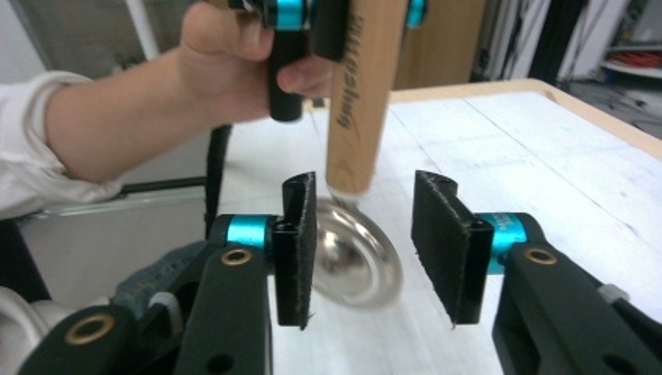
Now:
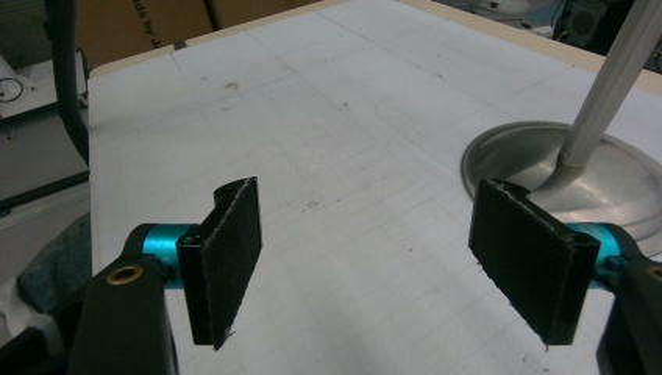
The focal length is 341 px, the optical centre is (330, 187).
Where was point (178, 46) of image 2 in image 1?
[317, 104]
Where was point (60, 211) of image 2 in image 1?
[161, 208]
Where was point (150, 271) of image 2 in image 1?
on the gripper
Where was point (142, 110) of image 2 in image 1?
[275, 173]
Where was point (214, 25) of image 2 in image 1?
hidden
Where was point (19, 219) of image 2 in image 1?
[129, 205]
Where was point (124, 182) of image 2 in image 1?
hidden
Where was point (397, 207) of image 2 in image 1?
out of view
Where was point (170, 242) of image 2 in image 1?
on the gripper
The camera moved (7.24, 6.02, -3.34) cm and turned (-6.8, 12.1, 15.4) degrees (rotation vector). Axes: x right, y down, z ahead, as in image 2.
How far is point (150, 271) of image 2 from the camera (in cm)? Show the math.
Match in image 1: it moves with the camera, so can't triangulate
Depth: about 6.4 cm
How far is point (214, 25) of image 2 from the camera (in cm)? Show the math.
Match in image 1: hidden, so can't triangulate
Depth: about 159.3 cm
